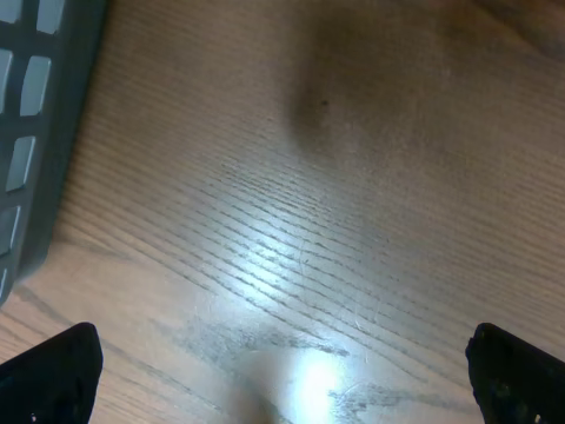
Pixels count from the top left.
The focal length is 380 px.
Q: If I'm looking through this camera, how far away is the spot at (266, 292)? A rough figure will do. Spell it out.
A: two hundred twenty-four millimetres
Q: Quick one: the spot at (424, 65) nearer the lens than the spot at (332, 319)?
A: yes
Q: I'm trying to tell which is farther from the camera, the spot at (159, 312) or the spot at (538, 275).
A: the spot at (159, 312)
Q: i need the depth for the spot at (291, 393)
A rough figure will do. Spell it out.
A: two hundred thirty-seven millimetres
Q: Say the depth of the spot at (391, 264). A rough figure will do. Spell it out.
A: two hundred nine millimetres
Q: Tell me the distance between the spot at (291, 393) and the spot at (391, 264). A rough figure will do. Spell it out.
A: one hundred four millimetres
Q: How distant is the spot at (266, 292) from the spot at (332, 319)? A rough figure will do. Spell it out.
A: forty-one millimetres
